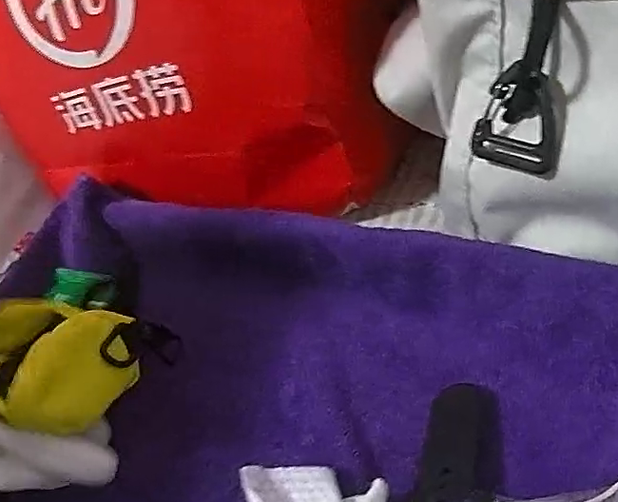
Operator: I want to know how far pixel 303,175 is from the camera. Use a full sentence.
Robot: Pixel 303,175 lies at roughly 28.3 centimeters from the camera.
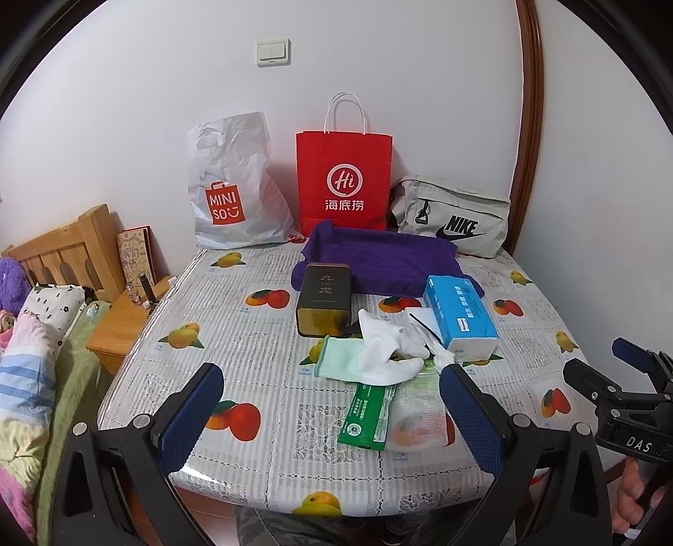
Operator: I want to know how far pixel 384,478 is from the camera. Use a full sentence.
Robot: Pixel 384,478 lies at roughly 22.8 centimeters from the camera.
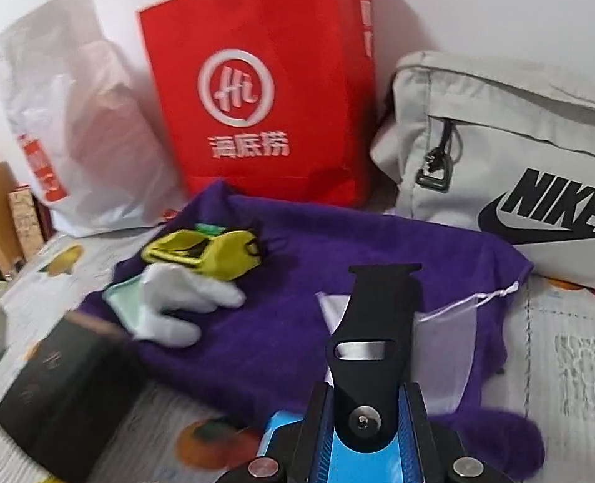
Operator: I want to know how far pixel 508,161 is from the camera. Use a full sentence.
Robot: Pixel 508,161 lies at roughly 27.8 centimeters from the camera.
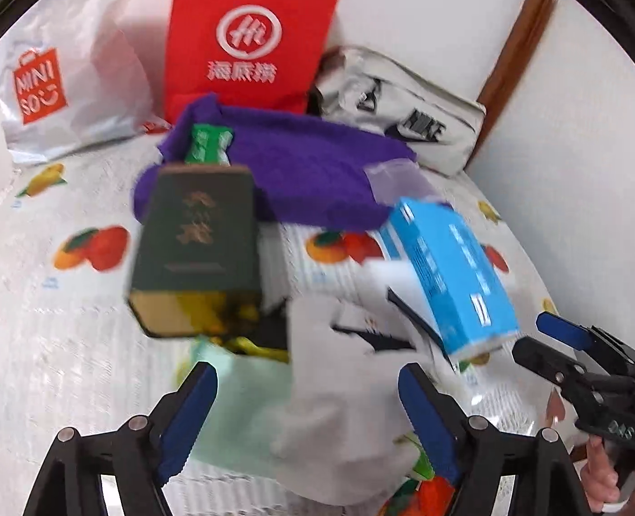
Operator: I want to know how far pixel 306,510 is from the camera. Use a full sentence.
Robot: Pixel 306,510 lies at roughly 11.7 centimeters from the camera.
